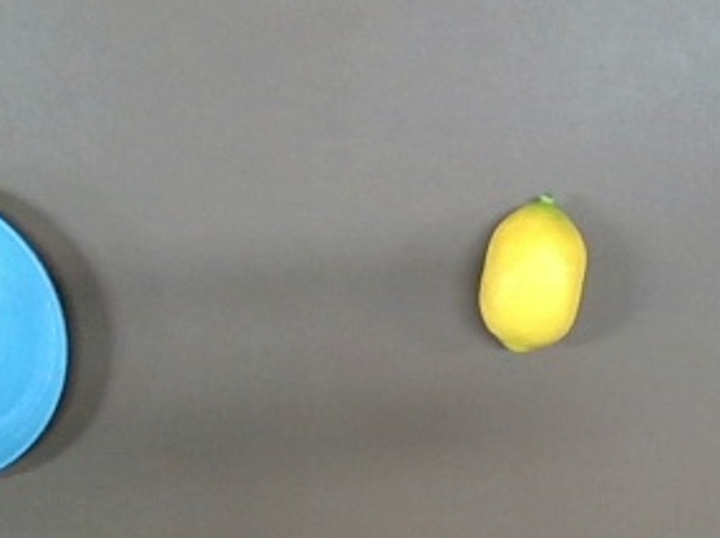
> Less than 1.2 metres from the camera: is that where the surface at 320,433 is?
Yes
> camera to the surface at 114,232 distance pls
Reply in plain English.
Measured from the camera, the surface at 114,232 is 0.650 metres away.
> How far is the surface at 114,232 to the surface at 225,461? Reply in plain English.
The real-world distance between the surface at 114,232 and the surface at 225,461 is approximately 0.163 metres.
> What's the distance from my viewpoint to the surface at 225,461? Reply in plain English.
The picture puts the surface at 225,461 at a depth of 0.659 metres.
